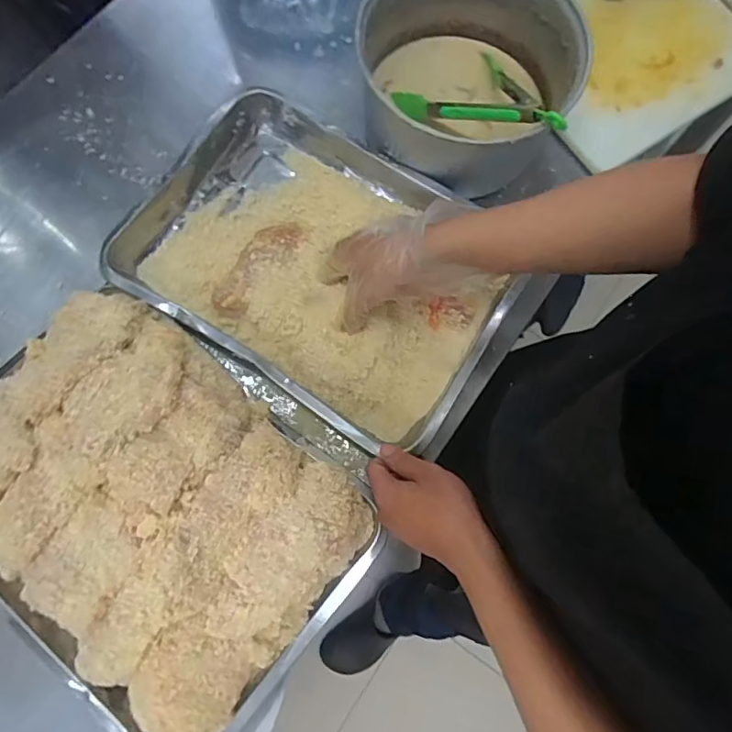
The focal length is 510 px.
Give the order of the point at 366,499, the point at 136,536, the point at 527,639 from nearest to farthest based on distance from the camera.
the point at 527,639
the point at 136,536
the point at 366,499

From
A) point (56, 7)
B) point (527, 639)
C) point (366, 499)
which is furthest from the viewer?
point (56, 7)

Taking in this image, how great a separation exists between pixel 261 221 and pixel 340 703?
123.0cm

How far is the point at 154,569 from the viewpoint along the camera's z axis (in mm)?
414

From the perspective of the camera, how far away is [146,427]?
432 mm

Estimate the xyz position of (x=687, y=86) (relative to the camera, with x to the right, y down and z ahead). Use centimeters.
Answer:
(40.8, -35.4, 65.3)

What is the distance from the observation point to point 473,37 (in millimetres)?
623

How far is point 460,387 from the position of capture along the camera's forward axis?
0.499m

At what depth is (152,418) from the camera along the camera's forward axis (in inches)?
16.89

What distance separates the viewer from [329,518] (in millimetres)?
437

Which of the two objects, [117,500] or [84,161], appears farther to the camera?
[84,161]

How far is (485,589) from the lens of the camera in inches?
14.01

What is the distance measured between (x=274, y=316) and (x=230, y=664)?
314mm

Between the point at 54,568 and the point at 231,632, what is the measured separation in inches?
6.24

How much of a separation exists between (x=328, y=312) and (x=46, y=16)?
220.9 cm

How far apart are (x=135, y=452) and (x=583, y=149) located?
608mm

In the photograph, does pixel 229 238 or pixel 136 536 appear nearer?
pixel 136 536

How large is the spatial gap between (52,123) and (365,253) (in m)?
0.442

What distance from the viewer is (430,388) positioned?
52.0 centimetres

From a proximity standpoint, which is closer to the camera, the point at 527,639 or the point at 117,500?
the point at 527,639

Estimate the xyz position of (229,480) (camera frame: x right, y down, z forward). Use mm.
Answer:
(-113, 95, 429)

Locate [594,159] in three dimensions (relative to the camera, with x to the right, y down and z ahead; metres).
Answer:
(0.287, -0.259, 0.646)

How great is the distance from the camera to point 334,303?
520 mm
